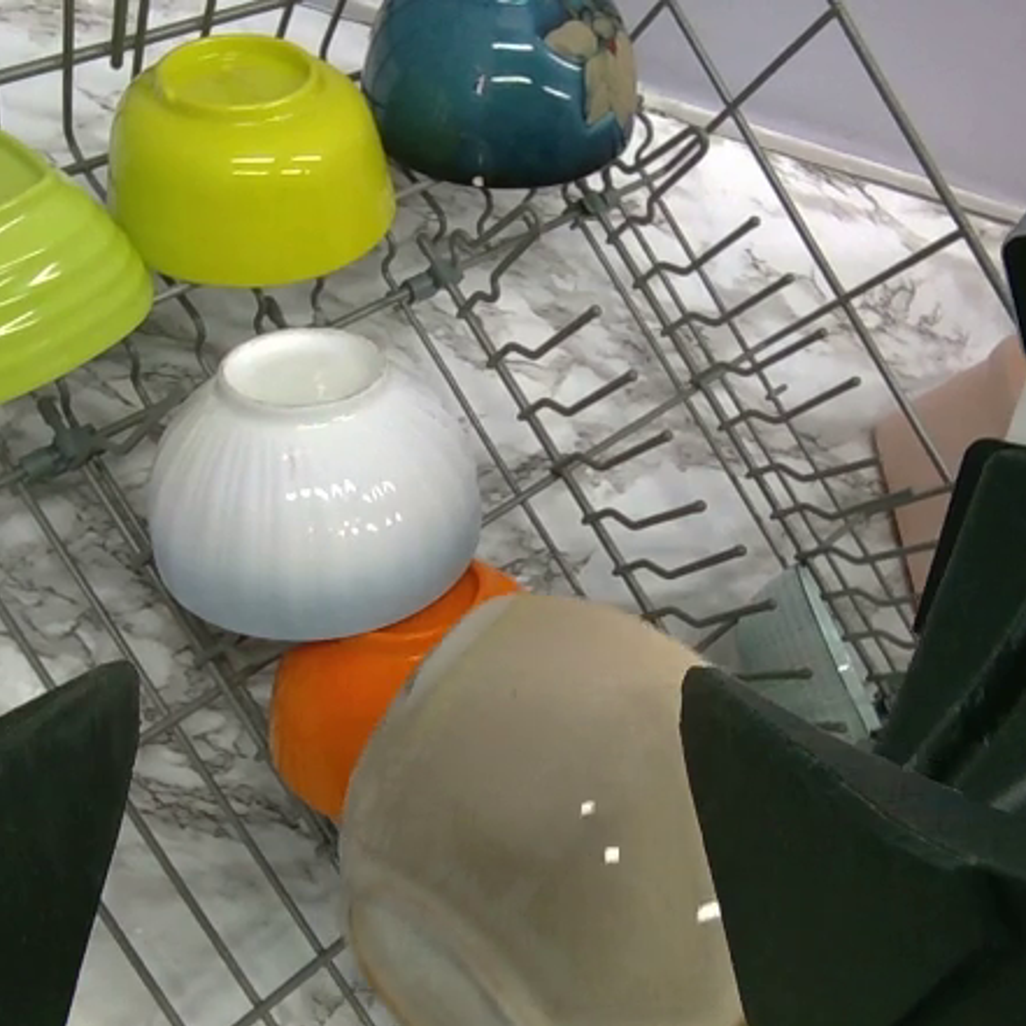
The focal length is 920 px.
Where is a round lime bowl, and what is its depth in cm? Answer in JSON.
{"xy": [252, 159], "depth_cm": 31.4}
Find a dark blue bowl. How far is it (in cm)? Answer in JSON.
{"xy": [499, 84], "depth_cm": 35.4}
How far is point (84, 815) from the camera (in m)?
0.126
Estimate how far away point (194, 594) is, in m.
0.290
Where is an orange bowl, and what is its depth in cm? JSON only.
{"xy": [338, 722], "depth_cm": 29.5}
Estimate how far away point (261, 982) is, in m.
0.370
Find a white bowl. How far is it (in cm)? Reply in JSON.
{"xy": [310, 480], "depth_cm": 27.4}
